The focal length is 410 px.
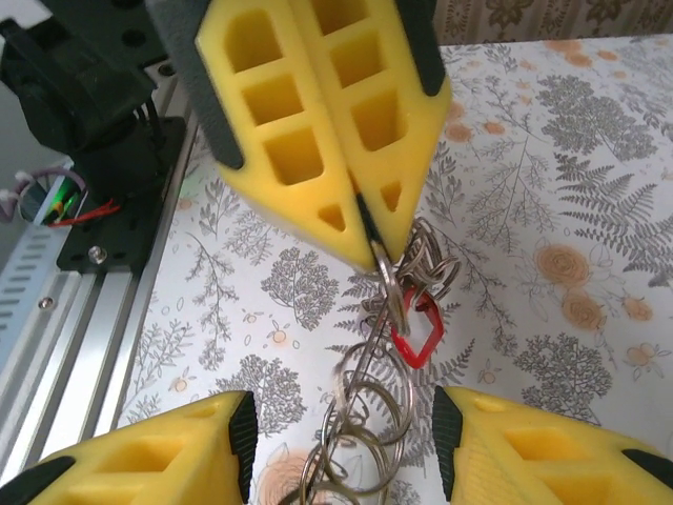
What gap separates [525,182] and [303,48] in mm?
346

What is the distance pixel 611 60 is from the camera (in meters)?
0.499

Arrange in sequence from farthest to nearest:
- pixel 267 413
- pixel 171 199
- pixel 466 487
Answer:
1. pixel 171 199
2. pixel 267 413
3. pixel 466 487

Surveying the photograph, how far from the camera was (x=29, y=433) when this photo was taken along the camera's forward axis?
0.843 ft

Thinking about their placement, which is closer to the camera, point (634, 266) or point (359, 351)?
point (359, 351)

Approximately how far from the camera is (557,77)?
481 millimetres

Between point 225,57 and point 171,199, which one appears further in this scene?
point 171,199

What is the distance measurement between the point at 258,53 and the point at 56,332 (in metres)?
0.303

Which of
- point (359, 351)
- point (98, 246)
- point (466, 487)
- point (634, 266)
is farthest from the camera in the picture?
point (98, 246)

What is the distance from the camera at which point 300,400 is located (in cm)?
26.4

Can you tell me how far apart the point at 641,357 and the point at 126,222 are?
405mm

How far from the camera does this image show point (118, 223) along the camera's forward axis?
1.148 feet

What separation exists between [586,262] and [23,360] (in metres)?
0.423

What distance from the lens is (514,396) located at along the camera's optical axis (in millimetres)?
259

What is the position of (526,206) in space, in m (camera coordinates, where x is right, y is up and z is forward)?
(0.163, 0.040, 0.357)

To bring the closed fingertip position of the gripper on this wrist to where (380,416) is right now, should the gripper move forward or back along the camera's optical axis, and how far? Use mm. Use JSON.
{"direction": "forward", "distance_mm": 162}

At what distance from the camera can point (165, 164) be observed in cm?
39.6

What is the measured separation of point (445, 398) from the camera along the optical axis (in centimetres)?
8.4

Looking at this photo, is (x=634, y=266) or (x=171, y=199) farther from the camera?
(x=171, y=199)

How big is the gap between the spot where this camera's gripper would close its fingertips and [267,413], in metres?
0.184

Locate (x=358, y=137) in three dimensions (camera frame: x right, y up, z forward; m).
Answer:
(0.004, 0.024, 0.084)

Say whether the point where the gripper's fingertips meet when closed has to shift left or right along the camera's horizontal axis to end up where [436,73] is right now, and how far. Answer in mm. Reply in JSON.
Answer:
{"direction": "right", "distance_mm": 19}

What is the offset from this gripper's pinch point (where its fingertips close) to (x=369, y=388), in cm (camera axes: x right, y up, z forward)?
(1.8, -5.2, 16.9)

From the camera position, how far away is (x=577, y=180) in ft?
1.230

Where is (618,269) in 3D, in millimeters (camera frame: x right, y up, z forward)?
(216, -14, 314)

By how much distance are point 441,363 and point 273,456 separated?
12.1 cm
